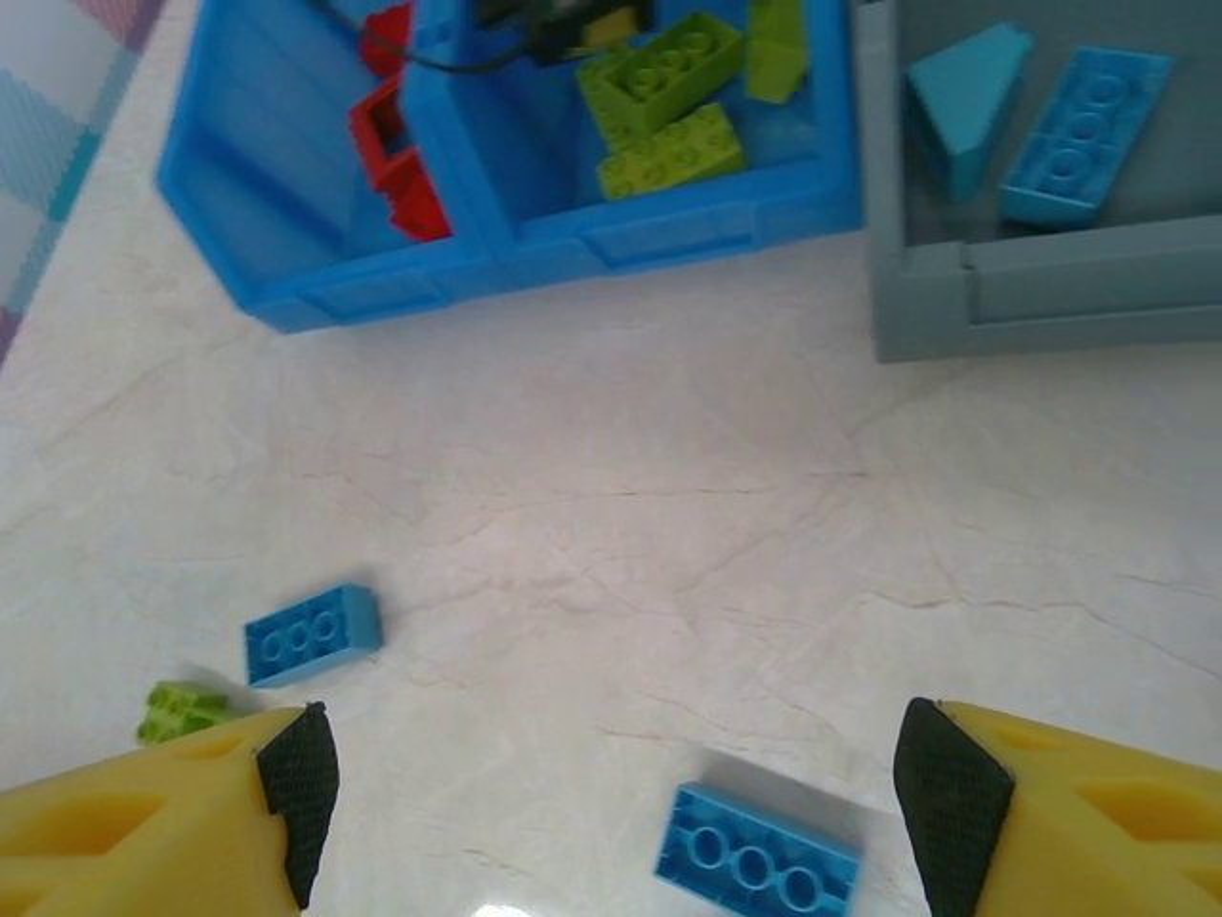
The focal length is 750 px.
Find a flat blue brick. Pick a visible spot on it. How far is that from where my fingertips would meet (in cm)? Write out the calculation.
Where the fingertips would meet: at (614, 744), depth ~ 9.3 cm
Flat blue brick: at (1098, 125), depth ~ 26.7 cm
Forward = object depth - fingertip depth = 26.7 - 9.3 = 17.4 cm
Right of the fingertips ~ 17.7 cm
Down from the fingertips ~ -15.6 cm
Straight-line distance = sqrt(forward**2 + right**2 + down**2) = sqrt(17.4**2 + 17.7**2 + (-15.6)**2) = 29.3 cm
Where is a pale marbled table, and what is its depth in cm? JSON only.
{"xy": [631, 480], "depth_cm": 32.9}
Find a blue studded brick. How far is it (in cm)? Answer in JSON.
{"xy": [758, 853], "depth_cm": 25.0}
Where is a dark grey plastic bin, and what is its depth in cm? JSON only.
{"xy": [1032, 295], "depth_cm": 23.6}
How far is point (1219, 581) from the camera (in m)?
0.237
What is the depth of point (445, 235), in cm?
39.2
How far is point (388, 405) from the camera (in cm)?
39.7
